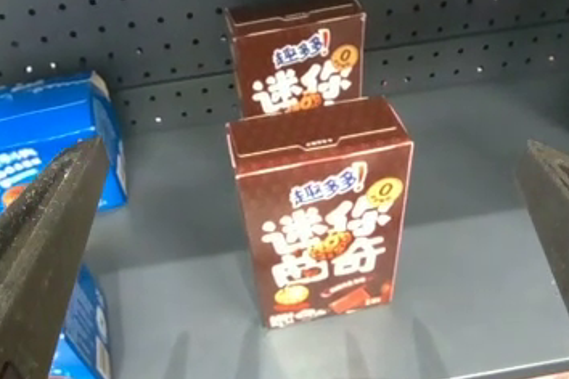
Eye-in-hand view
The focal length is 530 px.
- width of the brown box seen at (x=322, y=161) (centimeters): 9.5
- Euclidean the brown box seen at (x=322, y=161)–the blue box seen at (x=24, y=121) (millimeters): 272
